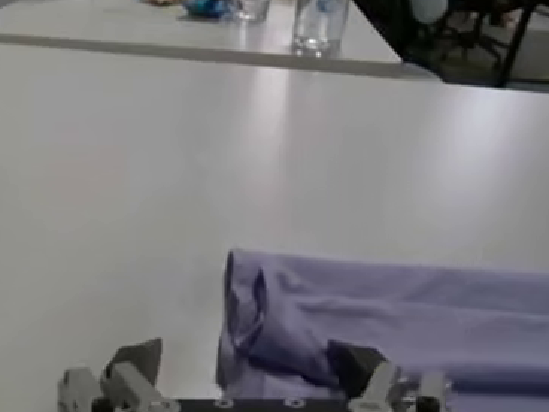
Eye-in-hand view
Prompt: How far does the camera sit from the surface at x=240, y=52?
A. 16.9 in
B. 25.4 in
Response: B. 25.4 in

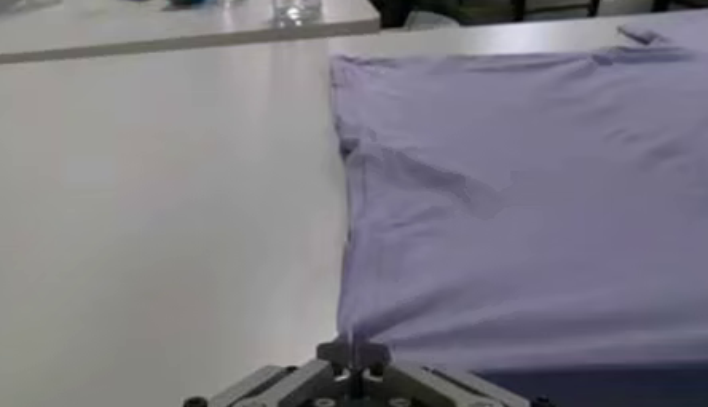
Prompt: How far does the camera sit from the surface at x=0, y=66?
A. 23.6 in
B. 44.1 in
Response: A. 23.6 in

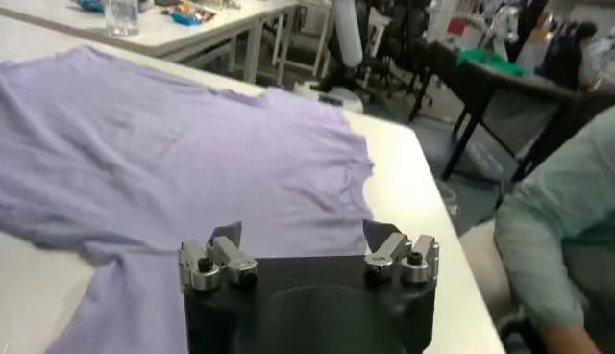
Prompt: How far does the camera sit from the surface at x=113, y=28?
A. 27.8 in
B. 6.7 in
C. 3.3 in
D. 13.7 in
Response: A. 27.8 in

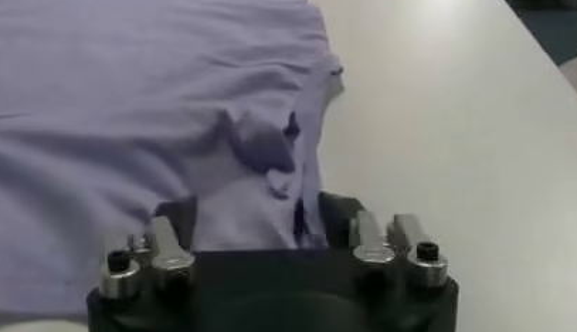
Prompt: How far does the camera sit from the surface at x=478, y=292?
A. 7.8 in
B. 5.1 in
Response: A. 7.8 in

